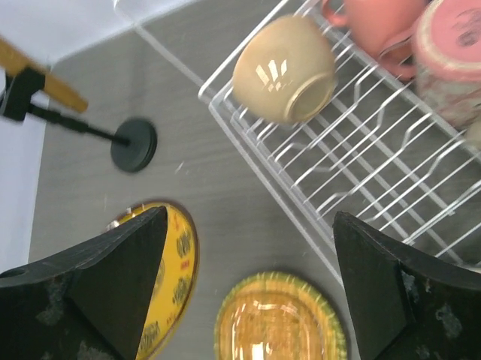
Does the beige bowl located at (284, 82) measure wider than 50 millimetres across? (yes/no) Answer: yes
Who's closer to the camera, the yellow plate located at (277, 324) or the beige bowl located at (284, 82)? Answer: the beige bowl
Determine the distance from the pink mug located at (379, 20) to the beige bowl located at (284, 82). Measure in mm. A rough figure will do. Say it as you would aloud. Answer: one hundred ten millimetres
